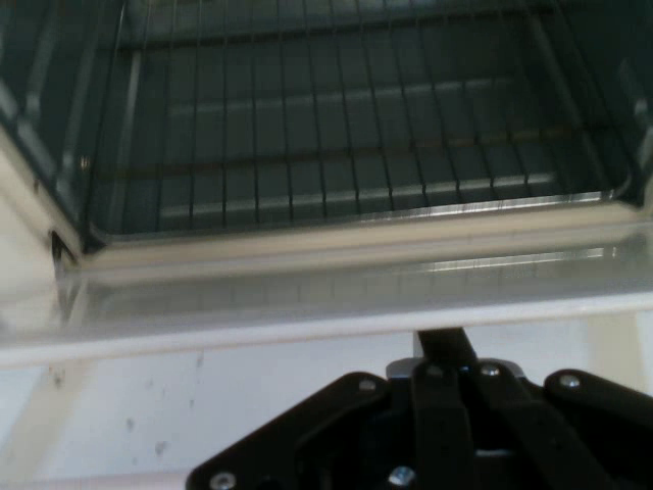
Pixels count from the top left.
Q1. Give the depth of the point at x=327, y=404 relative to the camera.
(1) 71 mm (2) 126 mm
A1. (2)

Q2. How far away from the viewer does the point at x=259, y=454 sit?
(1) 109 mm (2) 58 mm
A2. (1)

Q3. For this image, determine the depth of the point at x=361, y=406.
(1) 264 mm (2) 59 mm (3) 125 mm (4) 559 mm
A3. (3)

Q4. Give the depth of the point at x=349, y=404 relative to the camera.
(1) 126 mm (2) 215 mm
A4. (1)

